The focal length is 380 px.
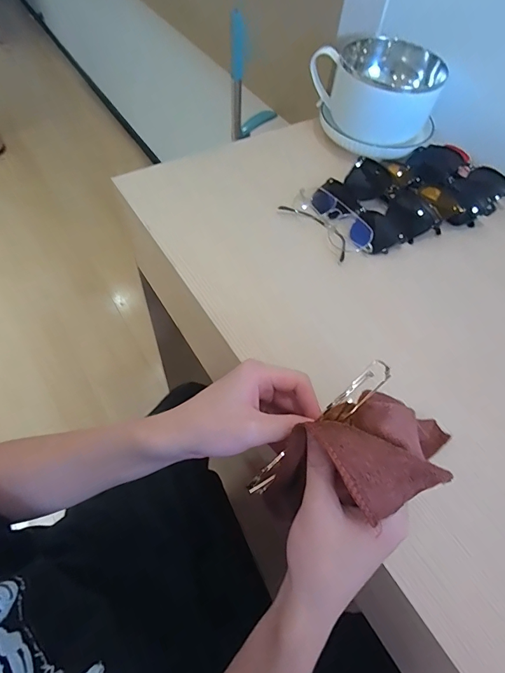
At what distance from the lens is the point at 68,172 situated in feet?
5.754

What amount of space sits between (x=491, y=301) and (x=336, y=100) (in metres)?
0.374

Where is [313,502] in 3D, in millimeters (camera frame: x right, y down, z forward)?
(41, 109, 254)

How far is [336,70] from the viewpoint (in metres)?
0.567

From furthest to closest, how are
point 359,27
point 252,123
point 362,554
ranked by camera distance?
point 252,123 → point 359,27 → point 362,554

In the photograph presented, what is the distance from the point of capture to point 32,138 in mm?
1659

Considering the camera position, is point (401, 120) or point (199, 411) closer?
point (199, 411)

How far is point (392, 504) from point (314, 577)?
2.62 inches

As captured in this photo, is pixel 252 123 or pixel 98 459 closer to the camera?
pixel 98 459

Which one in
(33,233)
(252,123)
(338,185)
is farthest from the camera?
(33,233)

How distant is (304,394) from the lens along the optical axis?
0.297 metres

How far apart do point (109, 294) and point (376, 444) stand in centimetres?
181.3

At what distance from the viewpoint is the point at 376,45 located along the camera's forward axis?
22.43 inches

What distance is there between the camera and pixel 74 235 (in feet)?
5.885

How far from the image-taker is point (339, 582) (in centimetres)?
24.1

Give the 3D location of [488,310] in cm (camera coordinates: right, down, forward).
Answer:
(31.1, -3.4, 50.6)

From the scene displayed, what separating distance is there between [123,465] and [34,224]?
1803 mm

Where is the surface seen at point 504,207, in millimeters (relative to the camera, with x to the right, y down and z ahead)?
(359, -183, 547)

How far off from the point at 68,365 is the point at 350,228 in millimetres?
1700

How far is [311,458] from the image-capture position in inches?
10.47

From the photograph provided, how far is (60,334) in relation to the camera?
183.8cm

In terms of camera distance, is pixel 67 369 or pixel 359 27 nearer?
pixel 359 27
